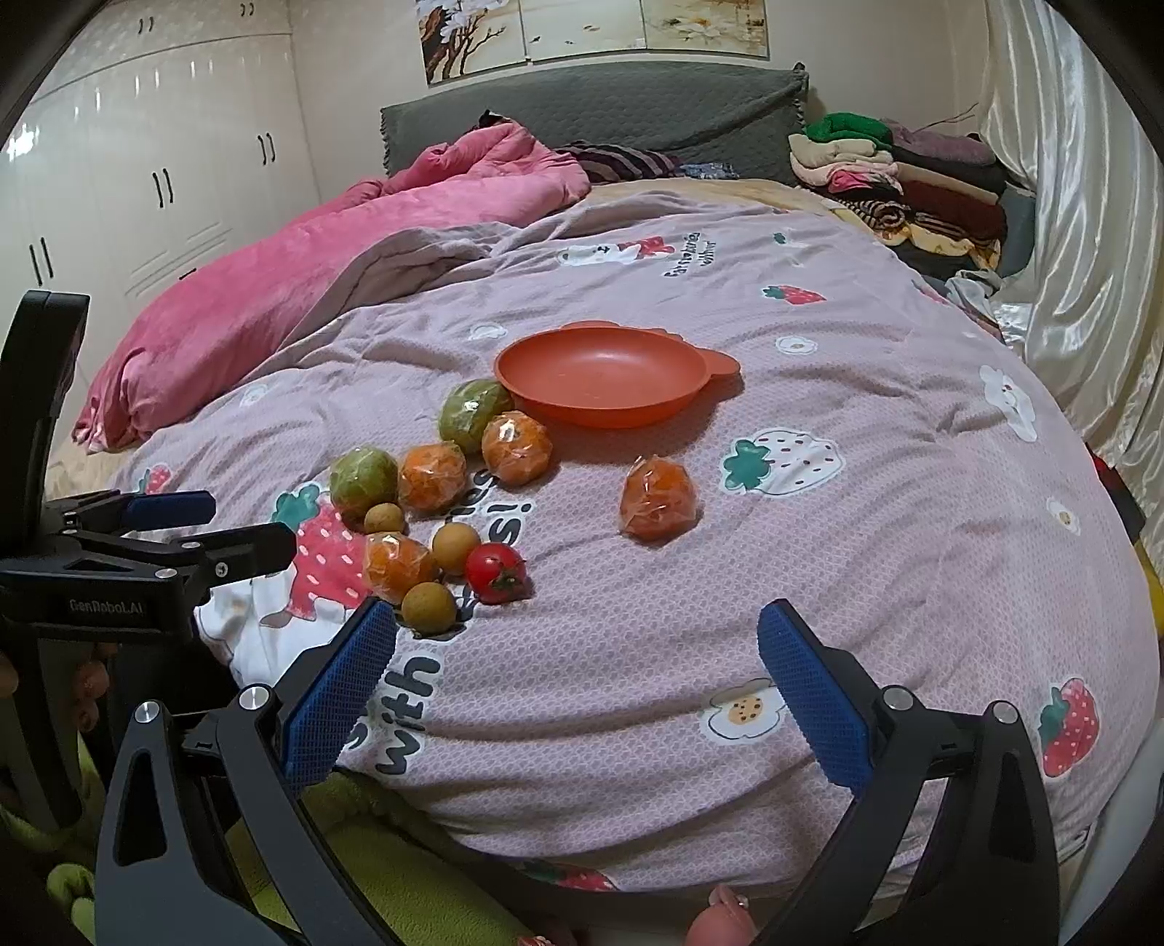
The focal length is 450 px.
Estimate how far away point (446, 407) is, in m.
0.274
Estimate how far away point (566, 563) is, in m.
0.215
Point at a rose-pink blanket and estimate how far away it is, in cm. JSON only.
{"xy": [212, 327], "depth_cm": 37.1}
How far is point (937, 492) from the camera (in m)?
0.205
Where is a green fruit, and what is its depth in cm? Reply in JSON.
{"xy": [482, 399], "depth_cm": 27.1}
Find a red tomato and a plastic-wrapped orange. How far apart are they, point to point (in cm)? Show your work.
Red tomato: pixel (495, 570), depth ≈ 19.7 cm
Plastic-wrapped orange: pixel (515, 444), depth ≈ 24.7 cm
Difference across the image ≈ 6.0 cm
Depth difference = 24.7 - 19.7 = 5.0 cm
Total distance = sqrt(difference across the image^2 + depth difference^2) = sqrt(6.0^2 + 5.0^2) = 7.8 cm
